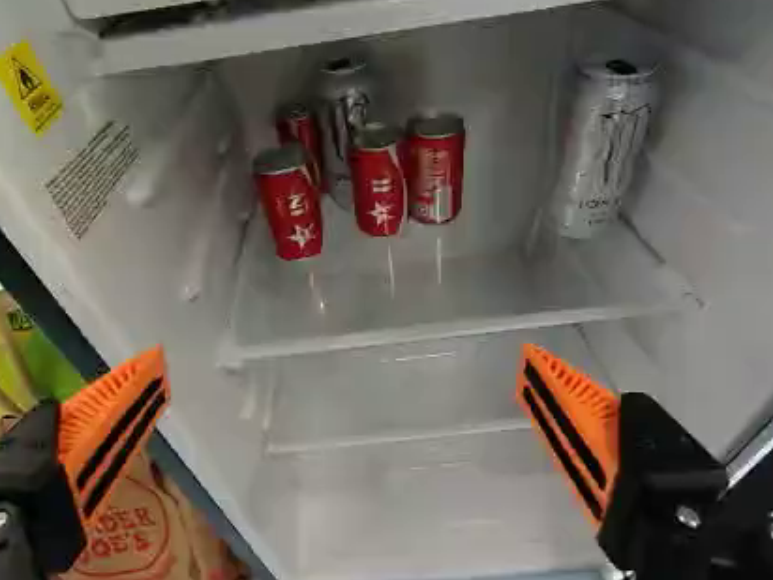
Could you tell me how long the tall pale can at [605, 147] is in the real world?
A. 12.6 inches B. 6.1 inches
B

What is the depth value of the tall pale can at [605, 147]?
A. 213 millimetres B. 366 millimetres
B

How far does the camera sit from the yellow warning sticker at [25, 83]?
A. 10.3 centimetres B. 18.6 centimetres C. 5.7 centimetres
B

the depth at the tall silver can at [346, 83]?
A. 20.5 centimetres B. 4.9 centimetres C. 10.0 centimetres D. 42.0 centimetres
D

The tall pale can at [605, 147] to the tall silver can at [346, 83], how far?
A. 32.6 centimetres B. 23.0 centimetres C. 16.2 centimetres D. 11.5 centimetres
B

